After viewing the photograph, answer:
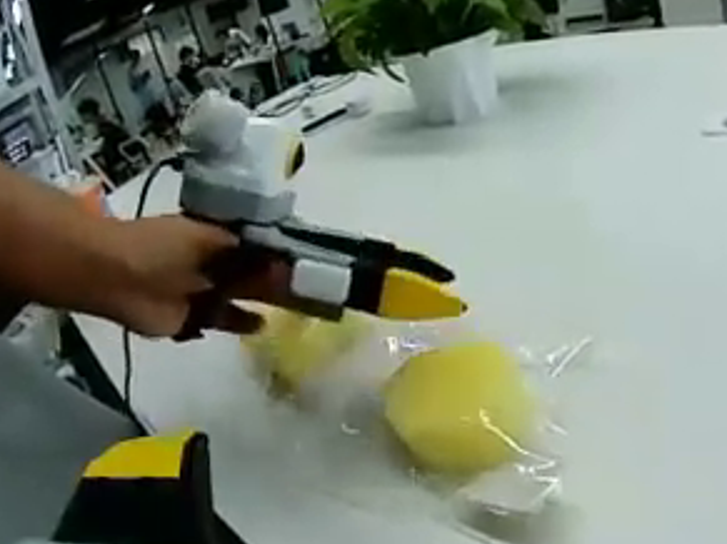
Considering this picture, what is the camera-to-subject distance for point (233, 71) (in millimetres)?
5500

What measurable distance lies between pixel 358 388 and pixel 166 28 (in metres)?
6.389

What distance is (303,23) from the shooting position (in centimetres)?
545.3

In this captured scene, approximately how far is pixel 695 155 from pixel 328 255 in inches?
16.01

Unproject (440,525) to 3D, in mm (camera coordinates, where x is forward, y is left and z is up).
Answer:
(250, -32, -132)

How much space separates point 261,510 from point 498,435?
158 mm

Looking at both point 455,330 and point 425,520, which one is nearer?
point 425,520

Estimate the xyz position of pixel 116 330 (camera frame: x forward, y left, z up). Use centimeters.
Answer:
(62.8, 32.6, -8.1)

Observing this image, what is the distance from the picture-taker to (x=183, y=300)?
0.314 meters

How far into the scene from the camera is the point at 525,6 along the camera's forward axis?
0.717 meters

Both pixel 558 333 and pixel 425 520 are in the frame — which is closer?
pixel 425 520

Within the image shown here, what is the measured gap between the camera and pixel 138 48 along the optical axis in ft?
17.985

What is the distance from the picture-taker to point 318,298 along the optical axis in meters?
0.317

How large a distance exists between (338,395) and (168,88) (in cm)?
620.7

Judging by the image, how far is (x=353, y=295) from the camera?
1.066ft

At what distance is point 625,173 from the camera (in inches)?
19.23

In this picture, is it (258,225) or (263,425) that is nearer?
(258,225)

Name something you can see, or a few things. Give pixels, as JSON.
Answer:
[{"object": "clear bag", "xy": [443, 430]}]
